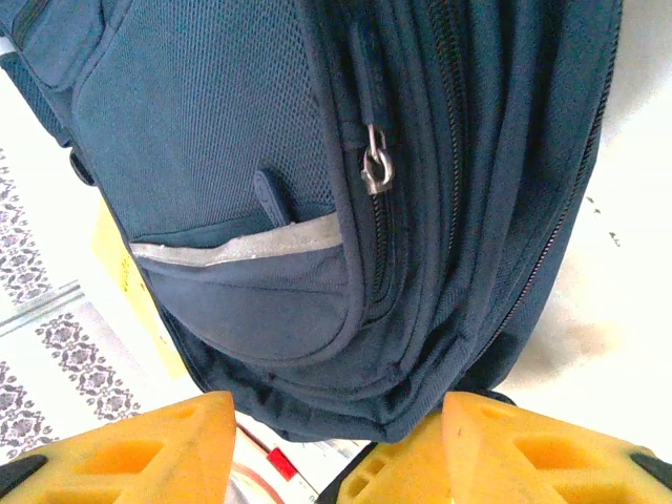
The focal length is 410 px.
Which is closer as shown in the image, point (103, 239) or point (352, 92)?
point (352, 92)

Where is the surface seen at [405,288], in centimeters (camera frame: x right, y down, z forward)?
(2.1, 1.0, 12.4)

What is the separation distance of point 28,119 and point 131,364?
1.670 ft

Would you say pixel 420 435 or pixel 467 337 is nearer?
pixel 467 337

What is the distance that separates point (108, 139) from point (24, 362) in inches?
30.00

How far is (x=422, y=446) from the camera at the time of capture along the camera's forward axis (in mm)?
173

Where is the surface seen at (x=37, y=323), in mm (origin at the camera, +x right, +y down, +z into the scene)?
(-597, 135, 816)

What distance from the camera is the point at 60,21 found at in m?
0.22

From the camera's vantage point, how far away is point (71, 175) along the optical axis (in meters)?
0.51

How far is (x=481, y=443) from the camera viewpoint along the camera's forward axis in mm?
70

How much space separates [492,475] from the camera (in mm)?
66

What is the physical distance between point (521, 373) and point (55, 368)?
88.1 centimetres

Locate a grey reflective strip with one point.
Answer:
[243,247]

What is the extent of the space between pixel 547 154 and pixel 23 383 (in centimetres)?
94.0

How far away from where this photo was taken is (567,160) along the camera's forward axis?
0.13m

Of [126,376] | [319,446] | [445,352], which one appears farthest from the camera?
[126,376]

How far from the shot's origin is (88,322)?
854mm

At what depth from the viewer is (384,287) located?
0.13 meters
